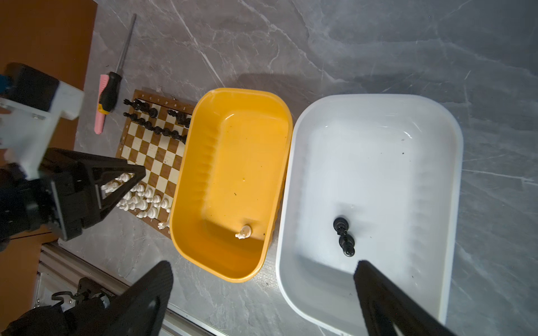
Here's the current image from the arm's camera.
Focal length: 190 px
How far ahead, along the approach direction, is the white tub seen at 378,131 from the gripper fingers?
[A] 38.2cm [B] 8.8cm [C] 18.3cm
[C]
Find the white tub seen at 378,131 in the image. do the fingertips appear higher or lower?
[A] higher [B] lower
[B]
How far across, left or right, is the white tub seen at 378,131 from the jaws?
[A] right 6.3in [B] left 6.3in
[A]
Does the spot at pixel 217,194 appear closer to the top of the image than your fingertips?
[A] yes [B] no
[A]
